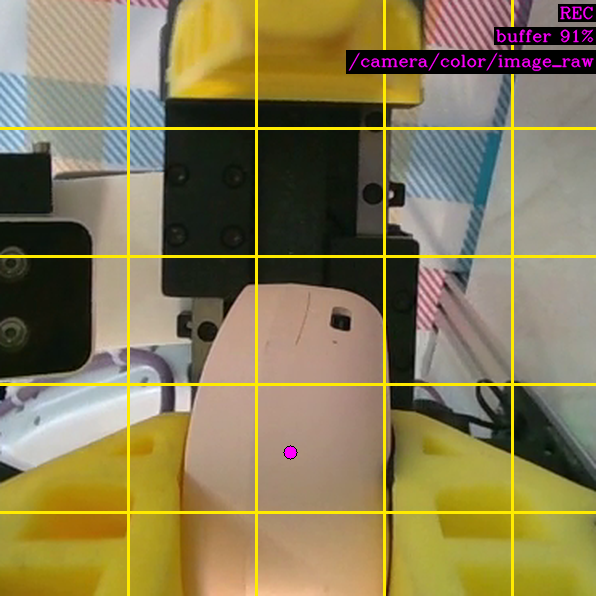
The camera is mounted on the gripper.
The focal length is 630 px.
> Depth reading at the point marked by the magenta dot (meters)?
0.073 m.
